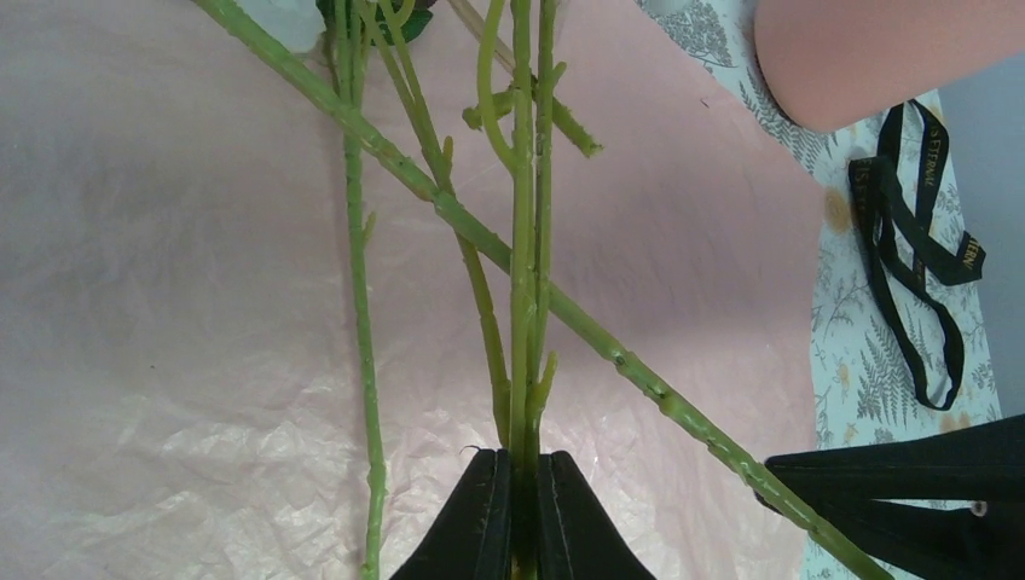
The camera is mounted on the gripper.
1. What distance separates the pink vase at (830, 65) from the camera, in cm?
Approx. 34.4 centimetres.
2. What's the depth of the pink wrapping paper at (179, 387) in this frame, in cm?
Approx. 16.2 centimetres.
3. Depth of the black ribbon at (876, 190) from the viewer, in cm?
Approx. 43.5 centimetres.
